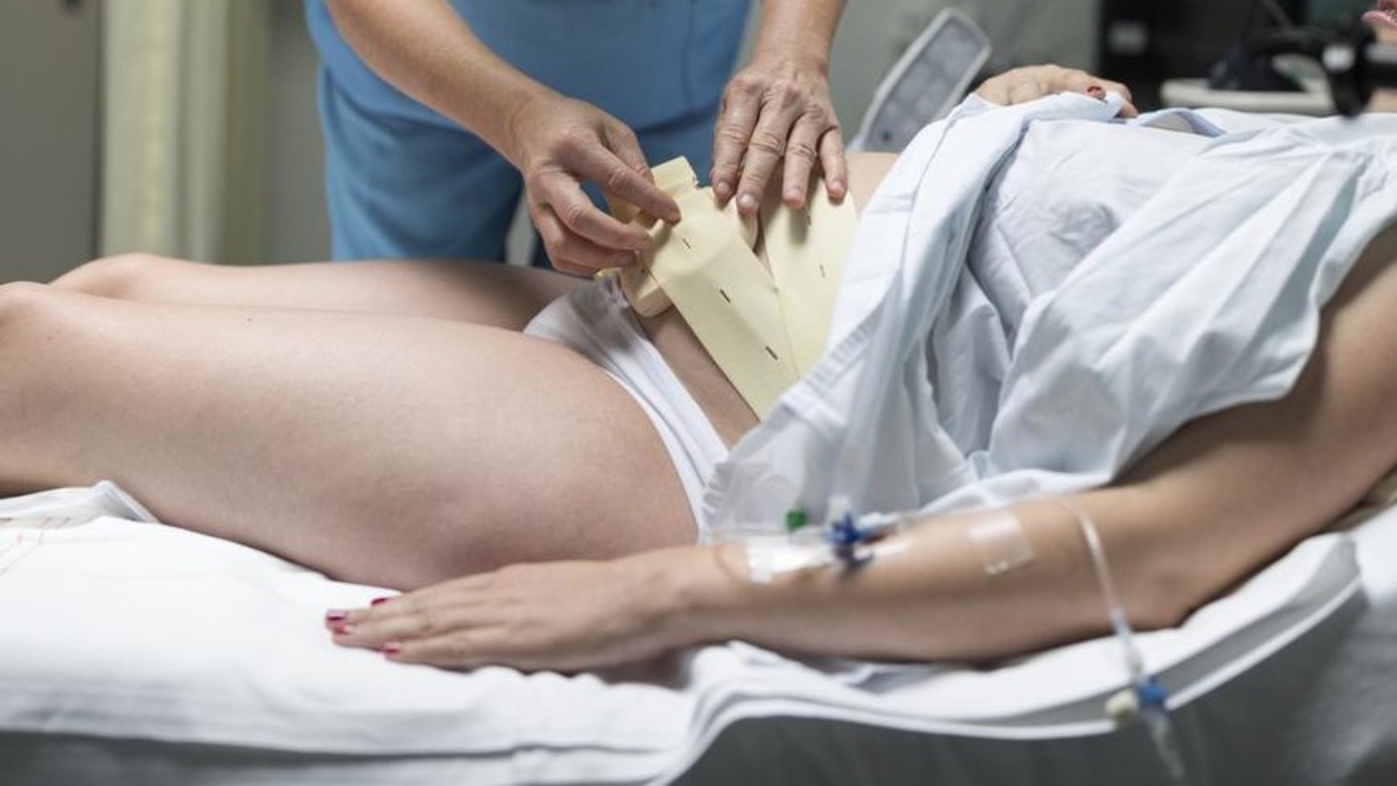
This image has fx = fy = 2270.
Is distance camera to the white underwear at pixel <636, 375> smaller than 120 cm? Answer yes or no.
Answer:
no
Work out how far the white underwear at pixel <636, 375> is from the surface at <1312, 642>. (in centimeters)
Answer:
75.2
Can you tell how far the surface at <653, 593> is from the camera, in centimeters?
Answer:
203.1
